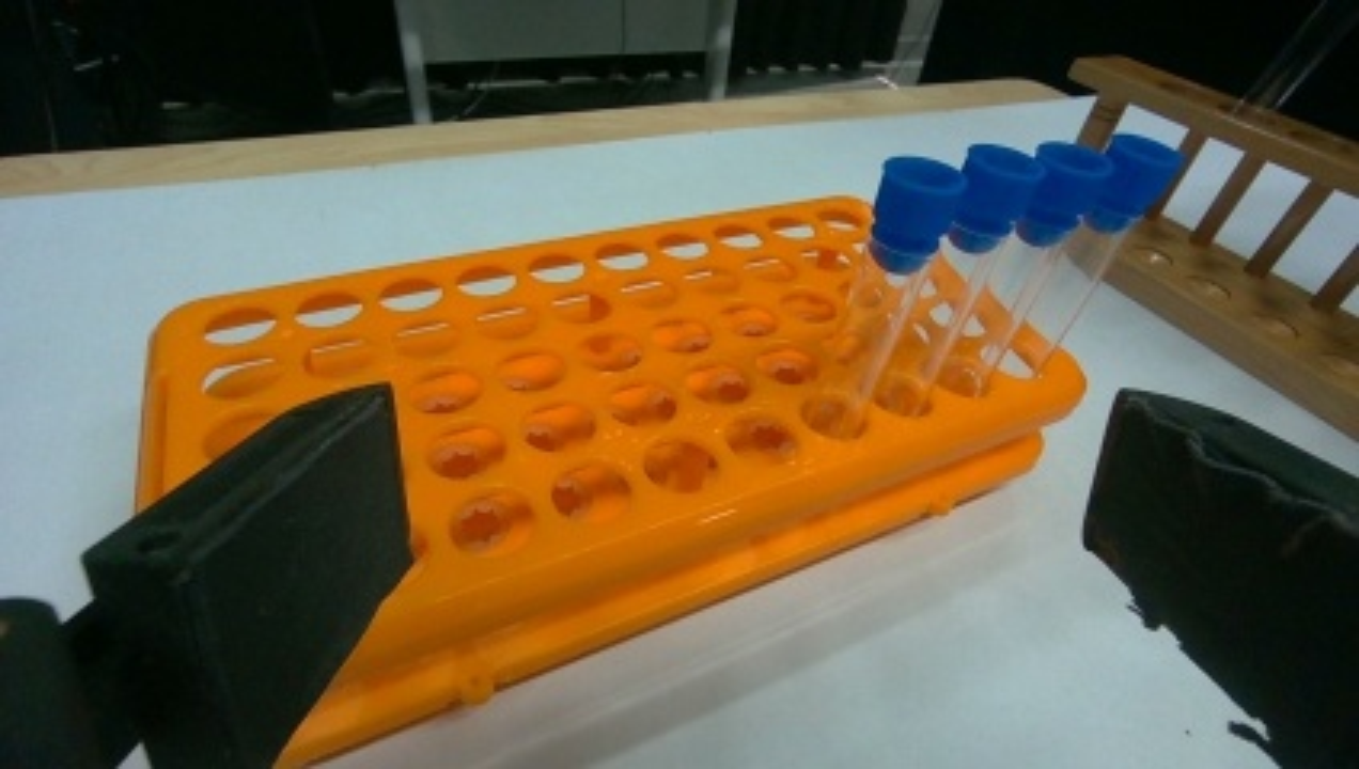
- Down or up in the picture: which way must the orange rack at (597, 360) go to end up at the blue cap at (921, 184)?
- up
- Would moving the blue cap at (921, 184) left or right bring it to the horizontal centre of the image?
- left
- With the blue cap at (921, 184) as the goal, is the required motion of the orange rack at (597, 360) to the left or to the right in the image?
- right
